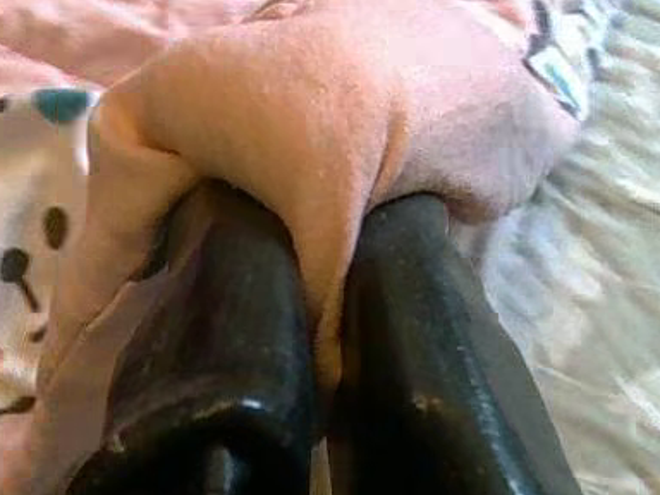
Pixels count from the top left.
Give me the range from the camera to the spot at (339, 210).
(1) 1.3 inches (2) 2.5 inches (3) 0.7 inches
(2) 2.5 inches
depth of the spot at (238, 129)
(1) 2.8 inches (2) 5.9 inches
(1) 2.8 inches
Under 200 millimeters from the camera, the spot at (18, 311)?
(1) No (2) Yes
(1) No
